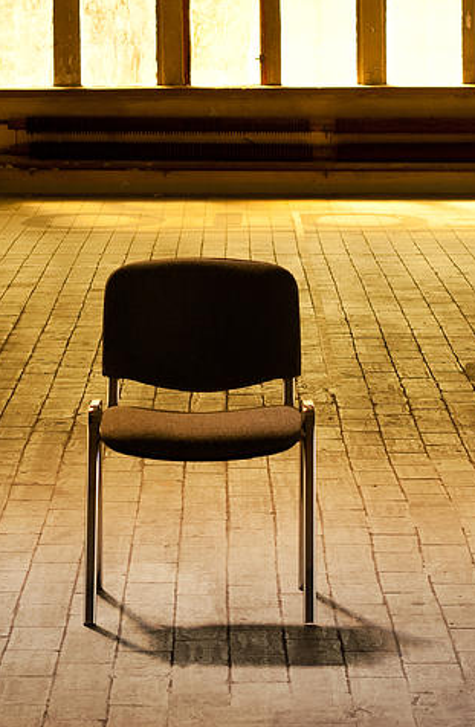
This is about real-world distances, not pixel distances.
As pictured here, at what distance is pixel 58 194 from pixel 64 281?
15.3 ft

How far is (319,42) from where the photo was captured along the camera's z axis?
1448 cm

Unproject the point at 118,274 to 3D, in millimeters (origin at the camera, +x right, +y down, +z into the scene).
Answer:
(-339, -254, 4747)

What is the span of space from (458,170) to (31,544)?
9.96 metres

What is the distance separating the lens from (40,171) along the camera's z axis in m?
14.5

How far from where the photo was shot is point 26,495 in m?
5.73

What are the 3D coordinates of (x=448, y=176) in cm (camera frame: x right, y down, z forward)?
(184, -163, 1456)

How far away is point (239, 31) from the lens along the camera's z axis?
14.5 m

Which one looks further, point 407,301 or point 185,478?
point 407,301

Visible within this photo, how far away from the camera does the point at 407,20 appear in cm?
1444

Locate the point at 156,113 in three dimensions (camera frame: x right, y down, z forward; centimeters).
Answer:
(-70, -217, 1444)

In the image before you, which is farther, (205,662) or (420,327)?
(420,327)

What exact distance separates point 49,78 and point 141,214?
78.7 inches

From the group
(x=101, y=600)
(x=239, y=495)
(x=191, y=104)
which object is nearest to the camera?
(x=101, y=600)

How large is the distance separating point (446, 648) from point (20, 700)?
110 centimetres

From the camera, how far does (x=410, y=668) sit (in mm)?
4204

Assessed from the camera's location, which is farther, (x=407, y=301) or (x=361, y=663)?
(x=407, y=301)

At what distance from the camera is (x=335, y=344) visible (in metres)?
8.29

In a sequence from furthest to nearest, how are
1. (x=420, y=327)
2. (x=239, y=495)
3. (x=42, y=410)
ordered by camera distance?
(x=420, y=327) → (x=42, y=410) → (x=239, y=495)

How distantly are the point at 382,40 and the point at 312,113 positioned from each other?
0.89 meters

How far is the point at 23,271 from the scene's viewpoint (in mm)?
10419

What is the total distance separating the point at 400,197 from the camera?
14.5 m

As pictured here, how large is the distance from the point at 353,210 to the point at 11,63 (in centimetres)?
334
